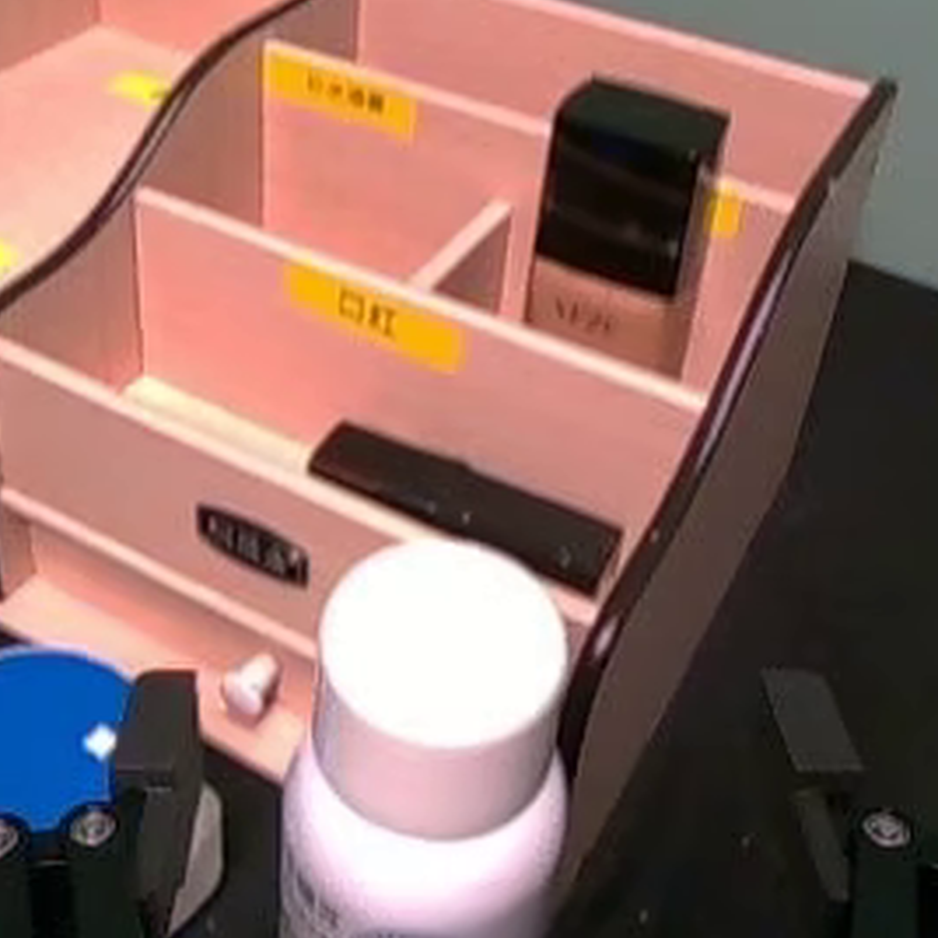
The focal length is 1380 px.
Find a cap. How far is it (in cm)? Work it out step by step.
Pixel: (442, 638)
Opposite edges: (429, 834), (450, 541)
Size in pixels = sqrt((450 - 429)^2 + (834 - 541)^2) = 294 px
Physical size ≈ 4.1 cm
Depth = focal length * physical size / size in pixels = 1380 * 4.1 / 294 = 19.2 cm
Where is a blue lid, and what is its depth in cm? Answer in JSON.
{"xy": [15, 729], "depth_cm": 28.1}
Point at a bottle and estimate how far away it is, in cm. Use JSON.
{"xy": [428, 771], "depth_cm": 18.5}
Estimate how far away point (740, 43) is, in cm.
55.9
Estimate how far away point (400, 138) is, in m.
0.385
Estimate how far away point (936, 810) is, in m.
0.342
